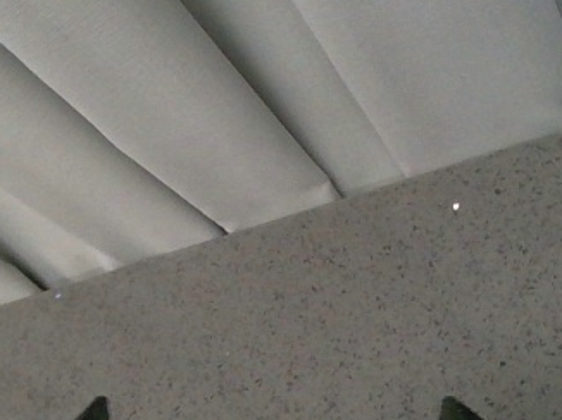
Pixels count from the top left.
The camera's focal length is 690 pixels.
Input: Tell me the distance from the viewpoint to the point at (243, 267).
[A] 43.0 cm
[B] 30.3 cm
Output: A
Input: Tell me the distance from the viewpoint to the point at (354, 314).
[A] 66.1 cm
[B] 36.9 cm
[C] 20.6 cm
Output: B
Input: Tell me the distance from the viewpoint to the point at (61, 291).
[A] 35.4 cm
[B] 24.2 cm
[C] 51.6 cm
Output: C
